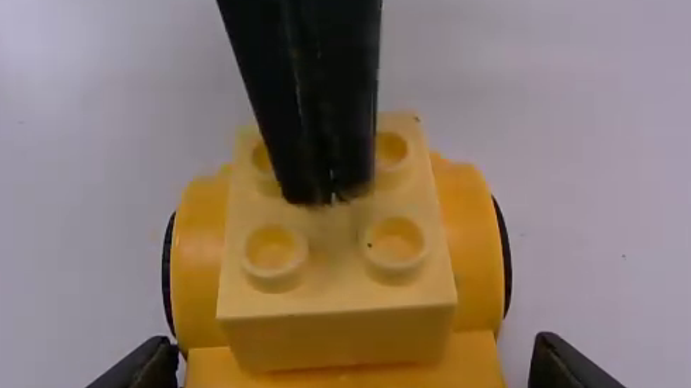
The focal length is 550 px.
Distance from the claw tips to the pale-yellow brick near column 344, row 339 is estimated at 0.020 metres.
